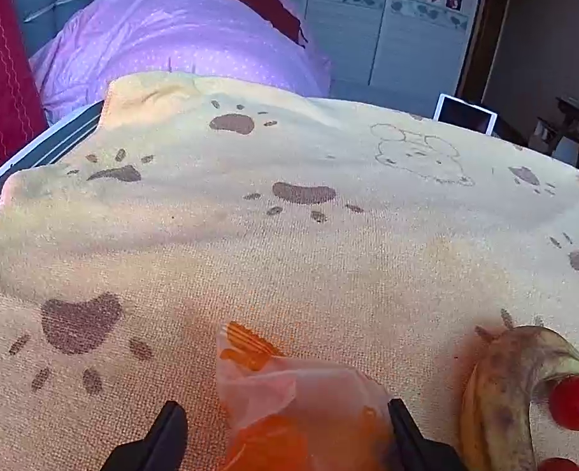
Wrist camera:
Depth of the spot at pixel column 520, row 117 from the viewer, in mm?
Roughly 3718 millimeters.
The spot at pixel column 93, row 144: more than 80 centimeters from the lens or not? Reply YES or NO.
NO.
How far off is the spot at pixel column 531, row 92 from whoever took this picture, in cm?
Roughly 352.8 centimeters.
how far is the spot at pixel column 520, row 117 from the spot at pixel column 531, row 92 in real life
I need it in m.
Roughly 0.338 meters.
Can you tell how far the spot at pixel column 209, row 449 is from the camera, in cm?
Roughly 12.5 centimeters.
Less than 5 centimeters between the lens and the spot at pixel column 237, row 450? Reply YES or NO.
NO.
